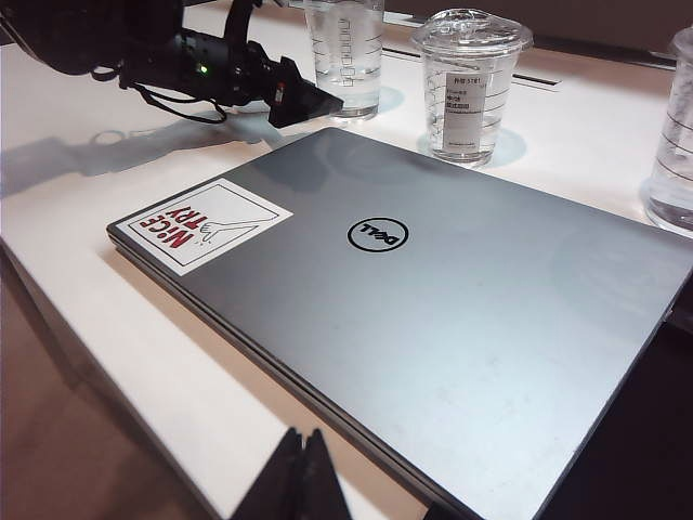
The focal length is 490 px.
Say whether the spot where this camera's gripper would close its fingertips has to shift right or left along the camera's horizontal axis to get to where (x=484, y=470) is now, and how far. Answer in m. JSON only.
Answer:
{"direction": "right", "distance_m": 0.060}

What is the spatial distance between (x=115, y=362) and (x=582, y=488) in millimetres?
239

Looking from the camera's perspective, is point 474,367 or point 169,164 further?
point 169,164

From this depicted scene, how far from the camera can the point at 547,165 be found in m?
0.435

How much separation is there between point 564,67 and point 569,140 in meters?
0.228

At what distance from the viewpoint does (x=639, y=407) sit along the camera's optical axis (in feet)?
0.764

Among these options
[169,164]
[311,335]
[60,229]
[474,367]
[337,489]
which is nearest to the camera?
[337,489]

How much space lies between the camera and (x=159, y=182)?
0.438 m

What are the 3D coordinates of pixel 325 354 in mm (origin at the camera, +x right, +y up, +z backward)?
(-13, -47, -243)

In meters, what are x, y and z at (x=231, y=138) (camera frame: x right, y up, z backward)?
(-0.125, 0.124, -0.507)

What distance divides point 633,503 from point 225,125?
0.487 m

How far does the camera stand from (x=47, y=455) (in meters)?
1.050

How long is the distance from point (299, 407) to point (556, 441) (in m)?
0.117

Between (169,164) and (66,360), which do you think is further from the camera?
(66,360)

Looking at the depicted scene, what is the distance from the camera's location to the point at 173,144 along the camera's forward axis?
50.1cm

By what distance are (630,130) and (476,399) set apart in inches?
15.41

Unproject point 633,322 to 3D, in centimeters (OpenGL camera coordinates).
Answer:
(14.1, -3.2, -24.9)

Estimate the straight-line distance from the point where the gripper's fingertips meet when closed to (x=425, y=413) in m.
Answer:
0.127

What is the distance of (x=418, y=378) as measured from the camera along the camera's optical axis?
228mm

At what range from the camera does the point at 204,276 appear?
0.296 m

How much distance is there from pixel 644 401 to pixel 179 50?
0.417 metres

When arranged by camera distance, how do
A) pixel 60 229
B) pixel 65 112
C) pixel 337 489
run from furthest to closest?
pixel 65 112, pixel 60 229, pixel 337 489

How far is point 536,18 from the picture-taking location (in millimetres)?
685

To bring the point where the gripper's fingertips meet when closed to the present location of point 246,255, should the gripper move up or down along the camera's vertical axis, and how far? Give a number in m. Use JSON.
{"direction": "up", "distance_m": 0.039}

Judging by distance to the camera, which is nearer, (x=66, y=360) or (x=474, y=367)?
(x=474, y=367)

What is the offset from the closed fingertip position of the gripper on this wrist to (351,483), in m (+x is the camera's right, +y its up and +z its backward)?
(0.008, -0.059, -0.116)

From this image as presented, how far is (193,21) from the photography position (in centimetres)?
95.0
